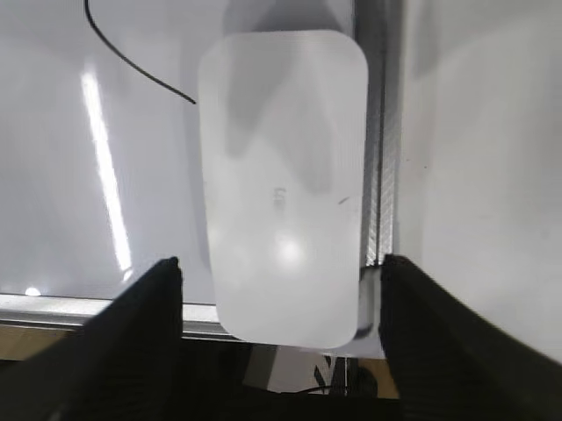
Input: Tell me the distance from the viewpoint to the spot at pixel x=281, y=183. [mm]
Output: Approx. 168 mm
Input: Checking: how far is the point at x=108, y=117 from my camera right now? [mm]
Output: Approx. 207 mm
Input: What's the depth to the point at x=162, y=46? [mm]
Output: Approx. 191 mm
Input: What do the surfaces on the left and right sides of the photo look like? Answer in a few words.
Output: Smooth, pale grey surfaces
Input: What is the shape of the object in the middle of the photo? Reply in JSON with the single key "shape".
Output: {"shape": "rounded rectangle"}
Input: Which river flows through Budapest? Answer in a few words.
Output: The Danube
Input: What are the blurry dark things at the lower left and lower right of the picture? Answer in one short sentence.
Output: They are the fingers of the gripper.
